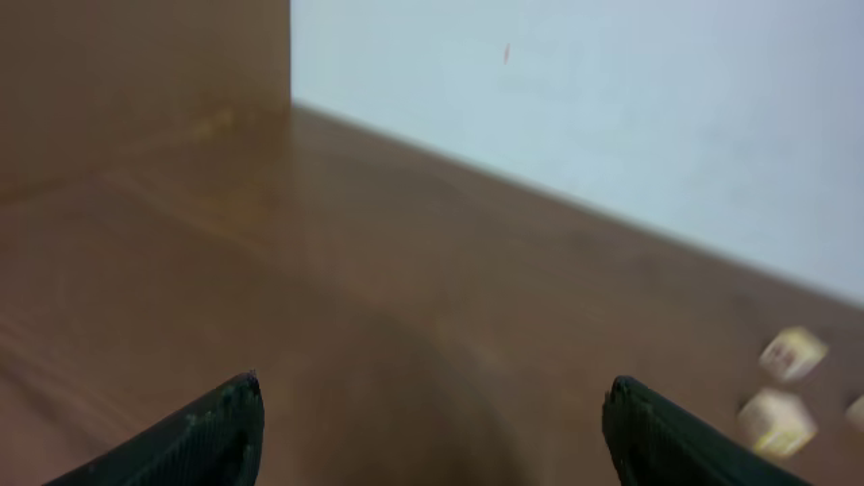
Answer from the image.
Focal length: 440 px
- how much do we translate the arm in the plane perpendicular to the gripper's axis to target the block at pixel column 775, row 419
Measure in m. No need to be exact.
- The horizontal and vertical correction to target the block at pixel column 775, row 419 is 0.26 meters to the right and 0.20 meters down.
- How far forward until the jaws are level with the block at pixel column 775, row 419 in m? No need to be exact.
- Counting only the direction the gripper points, the block at pixel column 775, row 419 is ahead of the jaw tips by 0.17 meters.
